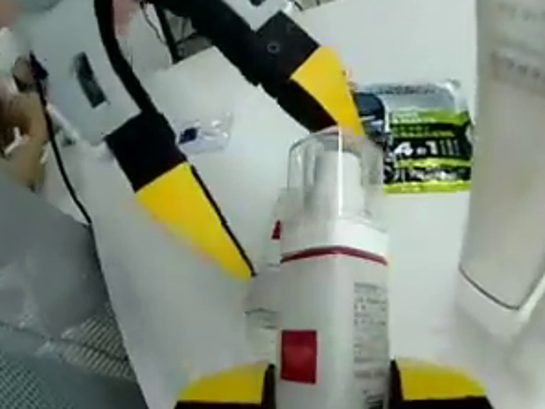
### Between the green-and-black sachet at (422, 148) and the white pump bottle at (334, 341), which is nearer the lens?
The white pump bottle

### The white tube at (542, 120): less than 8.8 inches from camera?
Yes

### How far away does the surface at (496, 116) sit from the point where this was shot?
About 4.4 inches

